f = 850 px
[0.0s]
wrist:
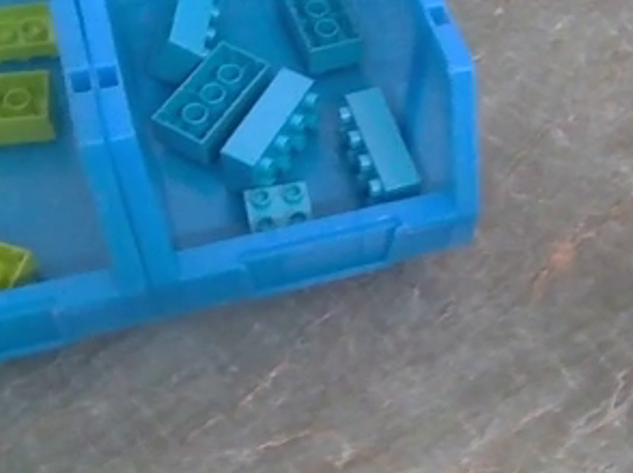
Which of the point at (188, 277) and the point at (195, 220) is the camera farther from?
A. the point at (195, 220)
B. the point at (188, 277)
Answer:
A. the point at (195, 220)
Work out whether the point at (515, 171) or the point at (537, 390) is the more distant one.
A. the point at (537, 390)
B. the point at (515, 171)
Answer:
B. the point at (515, 171)
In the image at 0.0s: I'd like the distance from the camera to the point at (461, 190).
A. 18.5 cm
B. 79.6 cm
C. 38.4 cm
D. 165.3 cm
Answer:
C. 38.4 cm
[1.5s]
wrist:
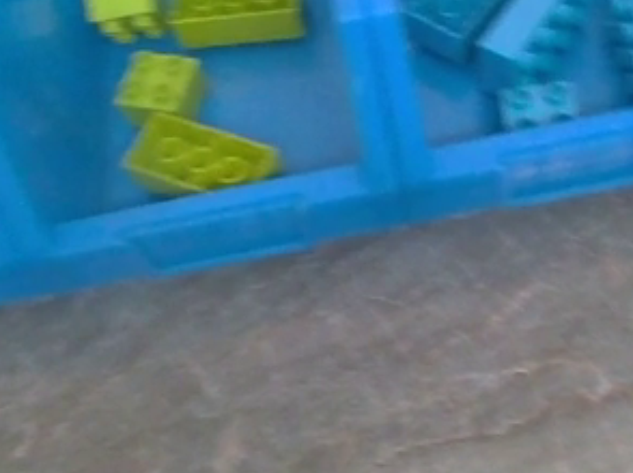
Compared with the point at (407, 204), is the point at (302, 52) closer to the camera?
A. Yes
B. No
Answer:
B. No
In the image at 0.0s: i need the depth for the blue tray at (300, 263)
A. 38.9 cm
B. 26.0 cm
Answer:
A. 38.9 cm
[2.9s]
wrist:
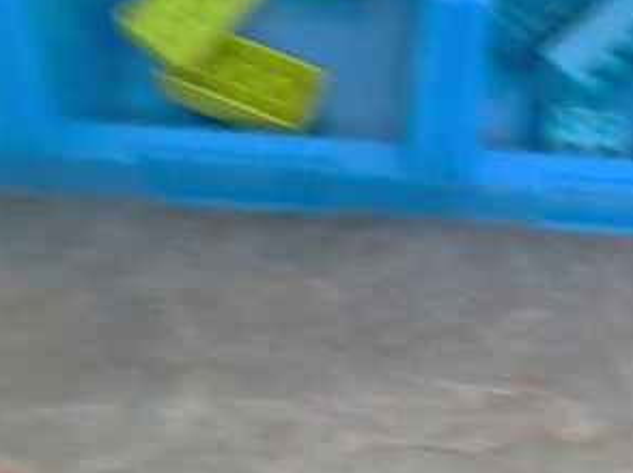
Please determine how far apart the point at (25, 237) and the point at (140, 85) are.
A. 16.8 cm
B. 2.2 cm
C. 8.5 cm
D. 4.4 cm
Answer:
C. 8.5 cm
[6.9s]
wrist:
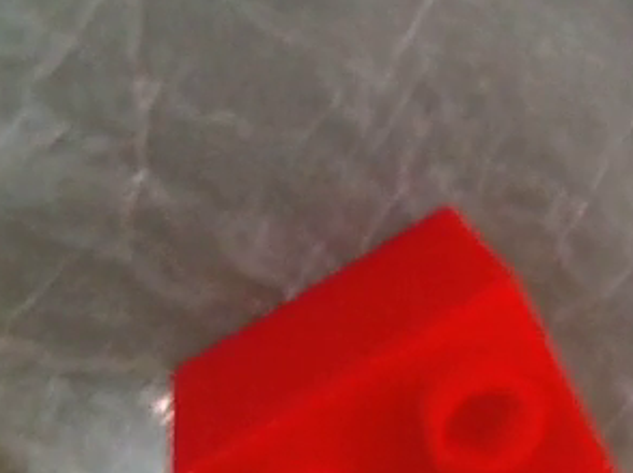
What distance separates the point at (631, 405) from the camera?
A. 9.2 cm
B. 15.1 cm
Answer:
A. 9.2 cm
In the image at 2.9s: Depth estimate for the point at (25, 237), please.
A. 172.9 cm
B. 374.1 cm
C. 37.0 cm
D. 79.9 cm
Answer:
C. 37.0 cm
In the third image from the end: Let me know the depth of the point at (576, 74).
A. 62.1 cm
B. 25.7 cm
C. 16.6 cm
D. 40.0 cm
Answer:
D. 40.0 cm
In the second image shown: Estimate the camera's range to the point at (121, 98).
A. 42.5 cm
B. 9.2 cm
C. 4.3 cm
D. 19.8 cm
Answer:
A. 42.5 cm
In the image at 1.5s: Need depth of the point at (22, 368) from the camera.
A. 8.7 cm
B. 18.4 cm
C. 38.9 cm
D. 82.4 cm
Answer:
C. 38.9 cm
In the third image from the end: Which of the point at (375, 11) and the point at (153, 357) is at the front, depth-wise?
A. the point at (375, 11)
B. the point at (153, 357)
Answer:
A. the point at (375, 11)
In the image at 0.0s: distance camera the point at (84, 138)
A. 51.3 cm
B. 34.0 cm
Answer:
B. 34.0 cm
